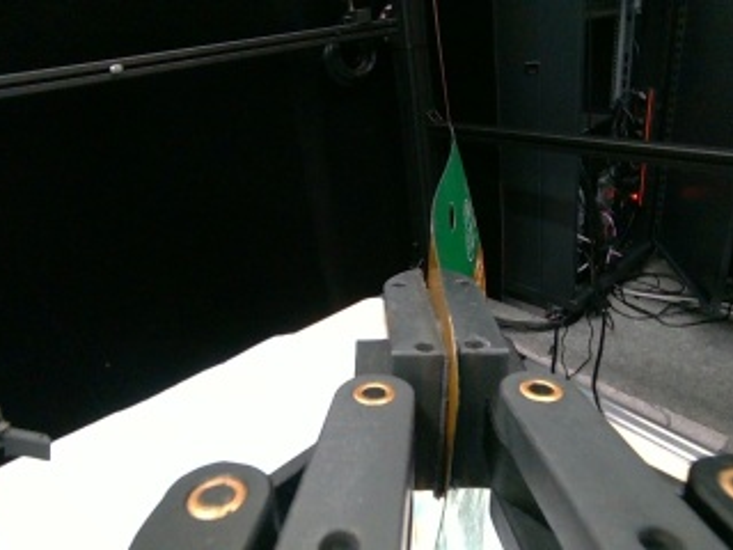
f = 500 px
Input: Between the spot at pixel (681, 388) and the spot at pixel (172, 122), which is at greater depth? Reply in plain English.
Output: My answer is the spot at pixel (681, 388).
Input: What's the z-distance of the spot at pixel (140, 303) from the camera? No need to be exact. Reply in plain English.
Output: Estimated at 126 centimeters.
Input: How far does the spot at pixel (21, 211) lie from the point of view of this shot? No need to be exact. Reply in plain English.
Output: Roughly 105 centimeters from the viewpoint.
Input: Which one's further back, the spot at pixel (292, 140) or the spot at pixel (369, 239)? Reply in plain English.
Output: I think the spot at pixel (369, 239).
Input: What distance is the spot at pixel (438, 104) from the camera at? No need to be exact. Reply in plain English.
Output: Roughly 153 centimeters.
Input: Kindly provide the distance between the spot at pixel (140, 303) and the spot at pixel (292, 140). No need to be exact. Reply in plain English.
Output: approx 57 centimeters
